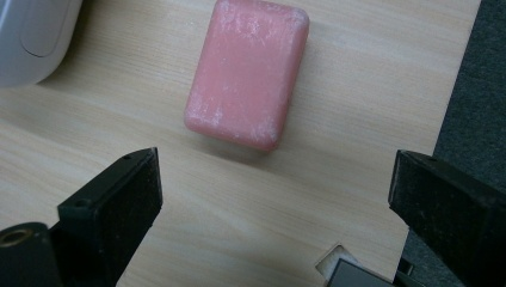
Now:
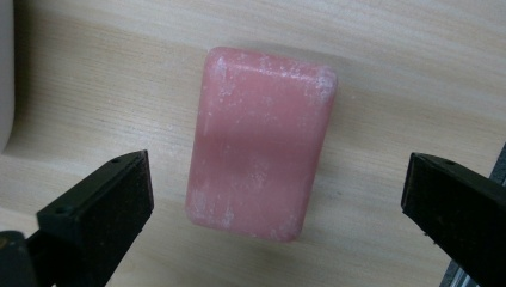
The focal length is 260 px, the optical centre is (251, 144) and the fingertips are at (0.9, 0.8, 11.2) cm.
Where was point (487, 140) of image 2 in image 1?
[436, 89]
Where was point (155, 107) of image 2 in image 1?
[173, 54]
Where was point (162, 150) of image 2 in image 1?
[173, 88]
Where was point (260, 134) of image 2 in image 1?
[249, 51]
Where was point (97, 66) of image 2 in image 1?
[135, 24]
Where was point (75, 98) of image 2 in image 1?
[114, 46]
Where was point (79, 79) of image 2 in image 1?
[120, 33]
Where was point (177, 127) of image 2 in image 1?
[188, 70]
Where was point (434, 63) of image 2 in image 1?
[389, 28]
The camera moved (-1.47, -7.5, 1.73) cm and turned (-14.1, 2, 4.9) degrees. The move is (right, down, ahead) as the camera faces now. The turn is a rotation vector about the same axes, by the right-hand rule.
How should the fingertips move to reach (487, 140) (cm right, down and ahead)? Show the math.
In image 1: (436, 89)
Lens distortion: small
Corrected for the turn = (436, 89) rotated by (14.1, -2, -4.9) degrees = (431, 2)
Disparity in y = 2 - 140 = -138 px
Pixels from centre = 2 - 144 = -142 px
Depth = (focal length * move down - pixels from centre * move ahead) / disparity = (260 * (-7.5) - (-142) * 1.73) / (-138) = (-1950 - (-245.66)) / (-138) = -1704.34 / (-138) = 12.4 cm
Right of the camera = (x - centre x) * depth / focal length = (487 - 251) * 12.4 / 260 = 11.3 cm
Down from the camera = (y - centre y) * depth / focal length = (140 - 144) * 12.4 / 260 = -0.2 cm
Offset = (right, down, depth) - fingertips = (11.3, -0.2, 12.4) - (0.9, 0.8, 11.2) = (10.4, -1.0, 1.2) cm
Between the fingers? no
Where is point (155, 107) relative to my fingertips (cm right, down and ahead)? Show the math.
In image 1: (173, 54)
Lens distortion: small
Corrected for the turn = (173, 54) rotated by (14.1, -2, -4.9) degrees = (141, -19)
Disparity in y = -19 - 107 = -126 px
Pixels from centre = -19 - 144 = -163 px
Depth = (focal length * move down - pixels from centre * move ahead) / disparity = (260 * (-7.5) - (-163) * 1.73) / (-126) = (-1950 - (-281.99)) / (-126) = -1668.01 / (-126) = 13.2 cm
Right of the camera = (x - centre x) * depth / focal length = (155 - 251) * 13.2 / 260 = -4.9 cm
Down from the camera = (y - centre y) * depth / focal length = (107 - 144) * 13.2 / 260 = -1.9 cm
Offset = (right, down, depth) - fingertips = (-4.9, -1.9, 13.2) - (0.9, 0.8, 11.2) = (-5.8, -2.7, 2.0) cm
Between the fingers? no
